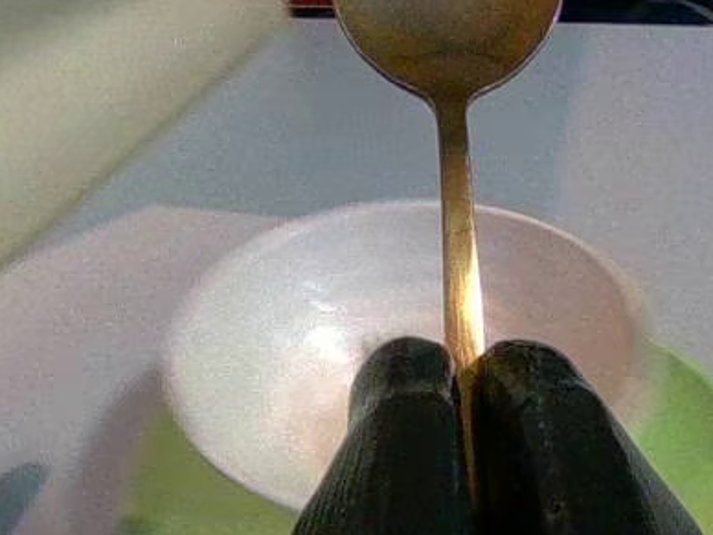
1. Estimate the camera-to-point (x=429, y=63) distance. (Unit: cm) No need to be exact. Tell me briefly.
I'd say 13 cm.
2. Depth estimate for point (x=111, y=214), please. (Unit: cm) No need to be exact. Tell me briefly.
It's 44 cm away.
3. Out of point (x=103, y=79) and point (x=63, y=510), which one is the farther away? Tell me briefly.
My answer is point (x=103, y=79).
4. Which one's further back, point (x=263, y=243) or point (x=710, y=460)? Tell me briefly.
It would be point (x=263, y=243).
